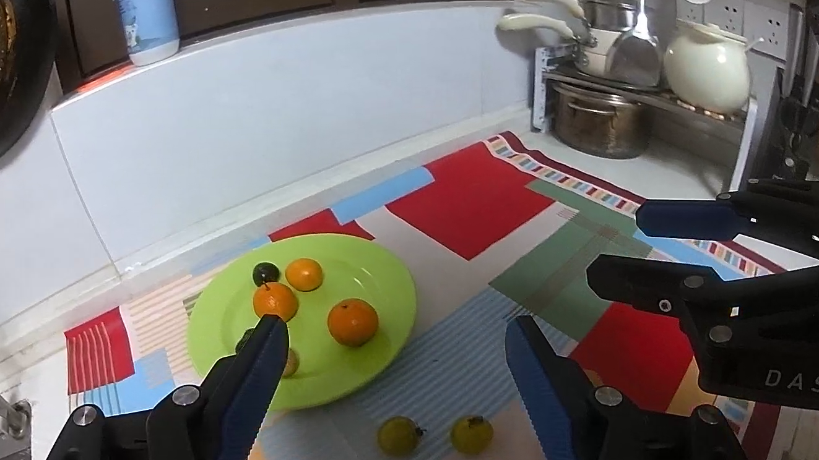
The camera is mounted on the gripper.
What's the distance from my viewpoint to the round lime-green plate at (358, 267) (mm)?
384 mm.
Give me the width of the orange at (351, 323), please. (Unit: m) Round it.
0.04 m.
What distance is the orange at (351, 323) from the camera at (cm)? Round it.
29 cm.
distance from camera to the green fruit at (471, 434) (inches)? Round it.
8 in.
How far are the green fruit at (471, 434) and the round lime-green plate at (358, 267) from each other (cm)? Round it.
21 cm.
